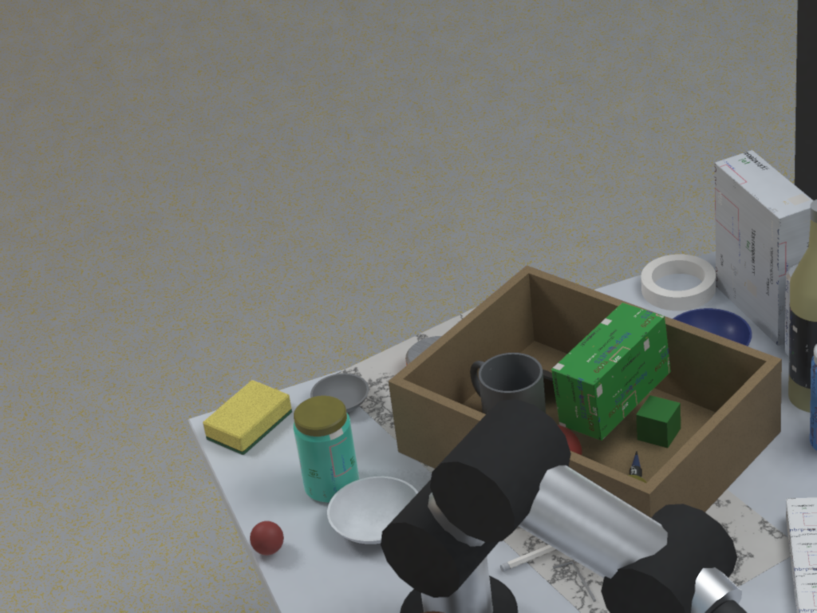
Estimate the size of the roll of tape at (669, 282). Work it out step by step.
Actual size: about 10.4 cm
Edges: (641, 282), (715, 282)
Size in the image = 715 - 641 = 74 px
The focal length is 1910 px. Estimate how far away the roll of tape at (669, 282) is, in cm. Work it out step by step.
Depth = focal length * actual size / size in the image = 1910 * 10.4 / 74 = 268.4 cm
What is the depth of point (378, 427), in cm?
257.1
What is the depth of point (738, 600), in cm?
206.7
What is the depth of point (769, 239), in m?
2.54
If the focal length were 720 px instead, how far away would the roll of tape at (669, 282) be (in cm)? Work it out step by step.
Depth = focal length * actual size / size in the image = 720 * 10.4 / 74 = 101.2 cm
